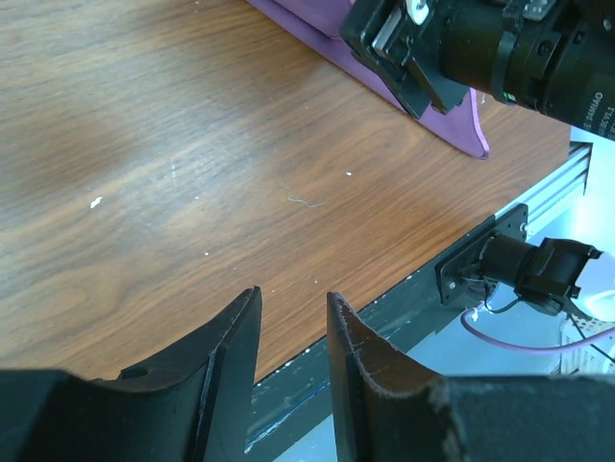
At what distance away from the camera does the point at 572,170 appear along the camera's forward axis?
630 mm

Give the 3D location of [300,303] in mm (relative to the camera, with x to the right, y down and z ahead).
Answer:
(-14, 70, 377)

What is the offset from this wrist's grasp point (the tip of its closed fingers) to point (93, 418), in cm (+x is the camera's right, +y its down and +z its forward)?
(-1.5, -0.5, -10.9)

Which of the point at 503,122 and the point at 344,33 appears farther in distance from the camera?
the point at 503,122

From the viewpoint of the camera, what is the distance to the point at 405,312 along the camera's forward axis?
478 millimetres

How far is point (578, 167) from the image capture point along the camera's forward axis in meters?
0.637

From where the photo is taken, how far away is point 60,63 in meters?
0.213

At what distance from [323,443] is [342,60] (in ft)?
1.429

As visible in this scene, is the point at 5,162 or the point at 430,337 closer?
the point at 5,162

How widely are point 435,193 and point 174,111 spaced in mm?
307

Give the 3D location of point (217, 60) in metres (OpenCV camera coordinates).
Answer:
(-0.067, -0.121, 0.260)

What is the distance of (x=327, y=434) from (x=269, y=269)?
0.256 meters

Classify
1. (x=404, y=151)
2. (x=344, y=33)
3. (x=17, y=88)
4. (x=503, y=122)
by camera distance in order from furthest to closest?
(x=503, y=122), (x=404, y=151), (x=17, y=88), (x=344, y=33)

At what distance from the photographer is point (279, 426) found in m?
0.410

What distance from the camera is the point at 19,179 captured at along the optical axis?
0.720ft

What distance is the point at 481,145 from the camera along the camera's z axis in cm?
44.4

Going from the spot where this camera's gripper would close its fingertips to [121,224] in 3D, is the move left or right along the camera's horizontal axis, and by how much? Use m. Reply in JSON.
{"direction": "left", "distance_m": 0.126}

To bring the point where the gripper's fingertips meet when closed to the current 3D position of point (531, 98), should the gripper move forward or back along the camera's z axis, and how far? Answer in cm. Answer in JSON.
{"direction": "forward", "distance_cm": 1.9}

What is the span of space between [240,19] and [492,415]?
11.40 inches

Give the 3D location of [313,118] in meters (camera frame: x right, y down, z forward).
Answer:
(0.000, -0.098, 0.318)

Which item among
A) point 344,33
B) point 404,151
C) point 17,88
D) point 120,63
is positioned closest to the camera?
point 344,33

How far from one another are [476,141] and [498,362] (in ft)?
1.521

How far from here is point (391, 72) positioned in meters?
0.202

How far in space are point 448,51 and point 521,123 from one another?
386mm

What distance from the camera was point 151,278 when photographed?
28.2 cm

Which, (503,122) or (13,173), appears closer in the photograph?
(13,173)

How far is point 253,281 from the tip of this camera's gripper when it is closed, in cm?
19.4
